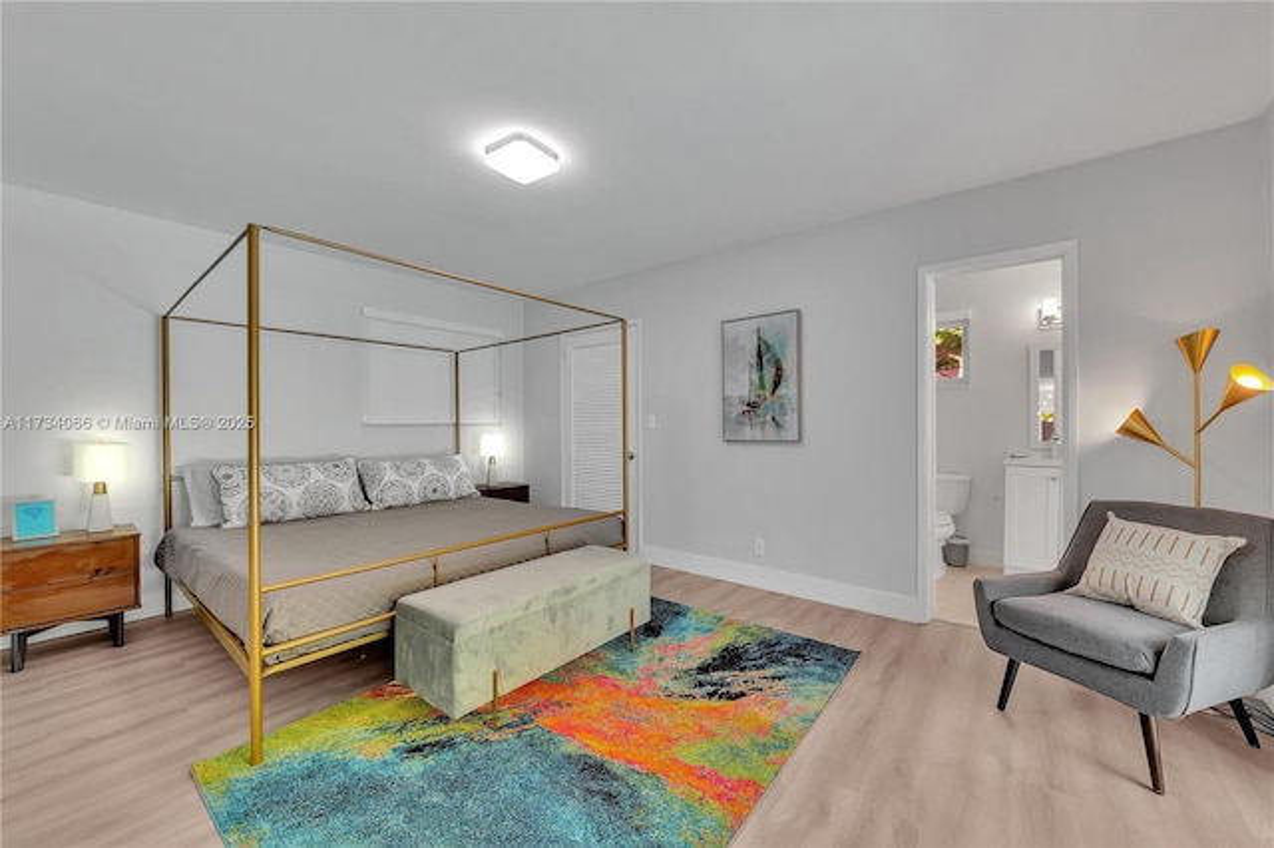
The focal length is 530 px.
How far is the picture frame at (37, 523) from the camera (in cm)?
268.9
